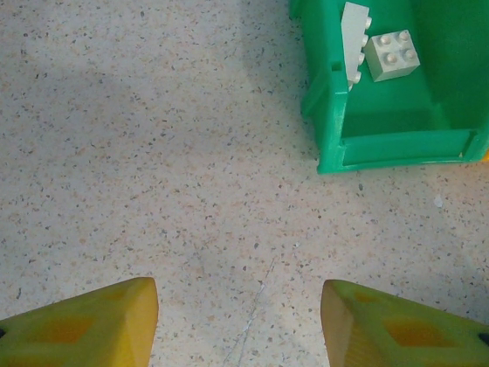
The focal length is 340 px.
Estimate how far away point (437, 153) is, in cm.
24.0
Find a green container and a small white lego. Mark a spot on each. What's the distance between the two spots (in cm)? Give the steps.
Green container: pixel (440, 114), depth ≈ 27.1 cm
Small white lego: pixel (392, 57), depth ≈ 26.6 cm
Gap across the image ≈ 6.0 cm
Depth gap = 27.1 − 26.6 = 0.5 cm
Distance = √(gap across the image² + depth gap²) = √(6.0² + 0.5²) = 6.0 cm
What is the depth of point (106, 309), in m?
0.071
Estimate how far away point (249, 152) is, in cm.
27.2
